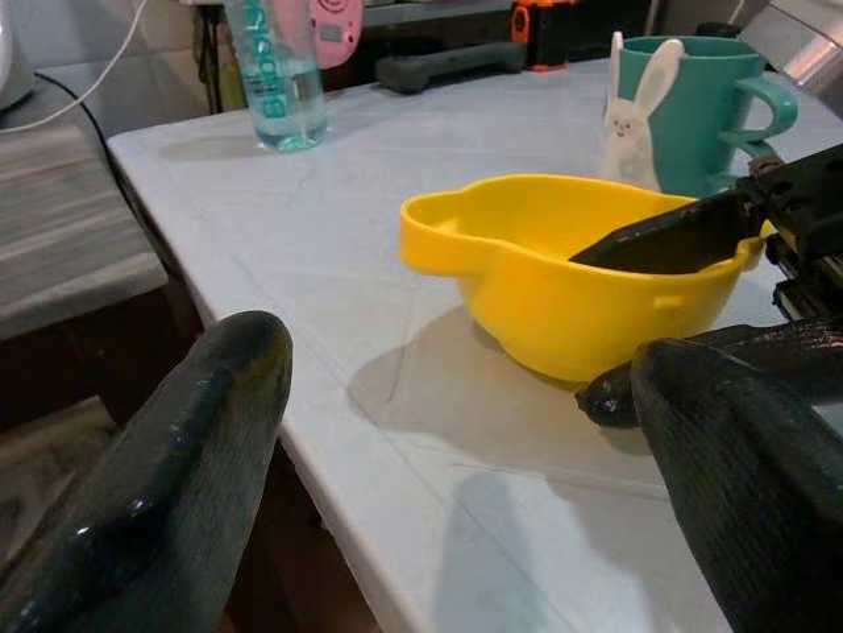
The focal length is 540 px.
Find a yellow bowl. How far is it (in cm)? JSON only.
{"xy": [569, 319], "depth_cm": 16.9}
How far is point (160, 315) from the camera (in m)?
0.33
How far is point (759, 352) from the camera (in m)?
0.14
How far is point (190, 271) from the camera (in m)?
0.31
